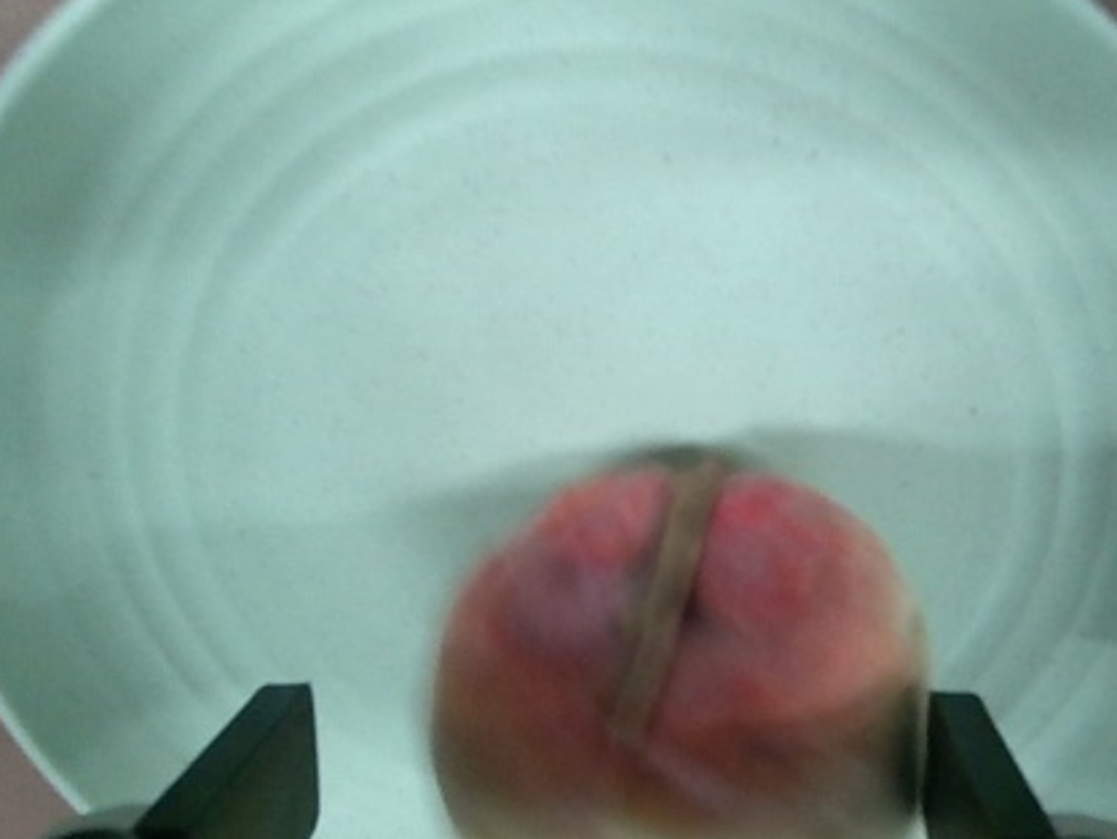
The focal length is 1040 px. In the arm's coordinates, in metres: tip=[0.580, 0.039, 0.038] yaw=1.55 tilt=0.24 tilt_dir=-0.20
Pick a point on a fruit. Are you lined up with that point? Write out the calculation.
Fruit: pixel (676, 741)
Where the gripper would land: (629, 714)
Gap right in the image: about 0.009 m
Gap up in the image: about 0.013 m (measured parallel to the ground, though from here the point appears below the landing spot)
Image right, in the arm's axes = (cos(yaw), sin(yaw)) = (cos(1.55), sin(1.55)) = (0.021, 1.000)
Image up, in the arm's axes = (-sin(yaw), cos(yaw)) = (-1.000, 0.021)
Move = gap right * image right + gap up * image up = 0.009 * (0.021, 1.000) + 0.013 * (-1.000, 0.021) = (-0.013, 0.009) m
New position = tip + move = (0.580, 0.039) + (-0.013, 0.009) = (0.567, 0.048) m
Distance to move = sqrt((-0.013)^2 + 0.009^2) = 0.016 m
Lined up (within 0.02 m)? 0.016 < 0.02, so yes
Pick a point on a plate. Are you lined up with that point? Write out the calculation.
Plate: pixel (486, 159)
Where the gripper would land: (629, 714)
Gap right in the image: about -0.025 m
Gap up in the image: about 0.082 m
Image right, in the arm's axes = (cos(yaw), sin(yaw)) = (cos(1.55), sin(1.55)) = (0.021, 1.000)
Image up, in the arm's axes = (-sin(yaw), cos(yaw)) = (-1.000, 0.021)
Move = gap right * image right + gap up * image up = -0.025 * (0.021, 1.000) + 0.082 * (-1.000, 0.021) = (-0.083, -0.023) m
New position = tip + move = (0.580, 0.039) + (-0.083, -0.023) = (0.497, 0.016) m
Distance to move = sqrt((-0.083)^2 + (-0.023)^2) = 0.086 m
Lined up (within 0.02 m)? 0.086 >= 0.02, so no
